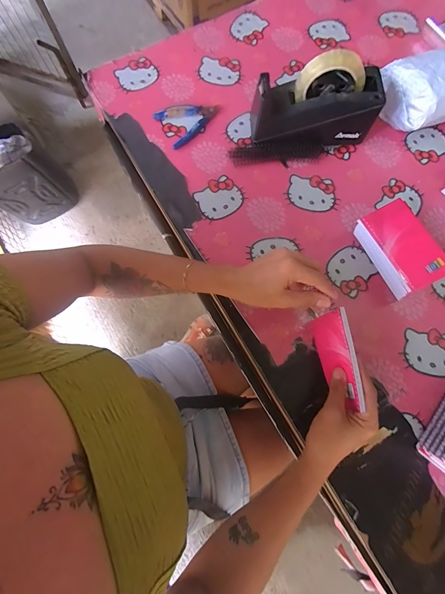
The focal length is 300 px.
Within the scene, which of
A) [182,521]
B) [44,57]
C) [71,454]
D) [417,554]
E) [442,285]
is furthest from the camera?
[44,57]

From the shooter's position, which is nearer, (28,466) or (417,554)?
(28,466)

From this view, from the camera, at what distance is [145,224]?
4.811 feet

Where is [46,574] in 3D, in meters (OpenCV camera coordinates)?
(-0.103, 0.162, 0.174)

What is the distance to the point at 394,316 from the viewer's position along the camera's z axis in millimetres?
472

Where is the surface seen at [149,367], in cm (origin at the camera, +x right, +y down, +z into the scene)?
(-15.1, 14.4, 61.3)

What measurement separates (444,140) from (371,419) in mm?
543

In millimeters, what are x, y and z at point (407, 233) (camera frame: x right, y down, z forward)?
(276, -94, 444)

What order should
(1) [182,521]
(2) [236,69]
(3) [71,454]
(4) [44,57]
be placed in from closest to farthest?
(3) [71,454]
(1) [182,521]
(2) [236,69]
(4) [44,57]

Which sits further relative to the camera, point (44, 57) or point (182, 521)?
point (44, 57)

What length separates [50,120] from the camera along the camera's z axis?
1731 millimetres

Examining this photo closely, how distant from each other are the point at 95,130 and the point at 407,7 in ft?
4.773

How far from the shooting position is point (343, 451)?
0.360 meters

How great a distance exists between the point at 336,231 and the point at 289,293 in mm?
200

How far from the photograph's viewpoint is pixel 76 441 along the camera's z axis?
22.6cm

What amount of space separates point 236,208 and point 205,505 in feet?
1.711

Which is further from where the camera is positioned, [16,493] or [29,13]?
[29,13]

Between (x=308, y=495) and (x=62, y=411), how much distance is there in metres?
0.306

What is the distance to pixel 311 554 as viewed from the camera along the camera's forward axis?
3.649 feet

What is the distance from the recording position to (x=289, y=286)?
0.383 metres

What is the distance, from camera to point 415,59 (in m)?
0.494

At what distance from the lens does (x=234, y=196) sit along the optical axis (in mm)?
522

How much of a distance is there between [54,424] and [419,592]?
49.4cm
